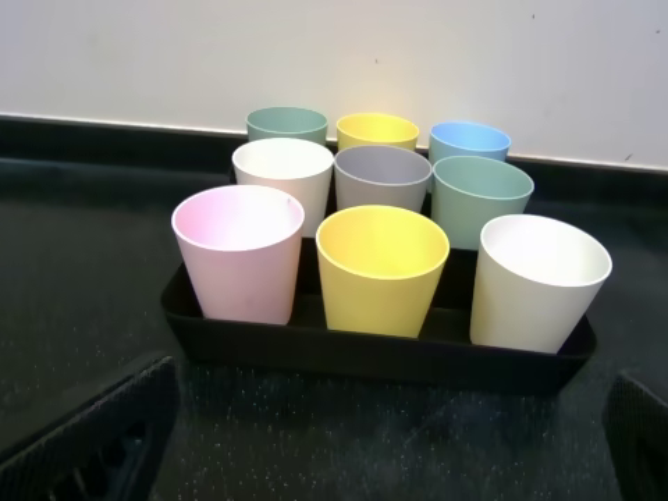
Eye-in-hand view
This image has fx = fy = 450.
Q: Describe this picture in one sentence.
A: Nine cups in pastel colours, including pink, yellow, white, grey, green and blue, are arranged in three rows at a black tray on a dark speckled surface in front of a pale wall.
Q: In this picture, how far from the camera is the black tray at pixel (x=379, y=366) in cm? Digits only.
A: 27.7
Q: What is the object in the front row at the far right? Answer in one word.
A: Cup
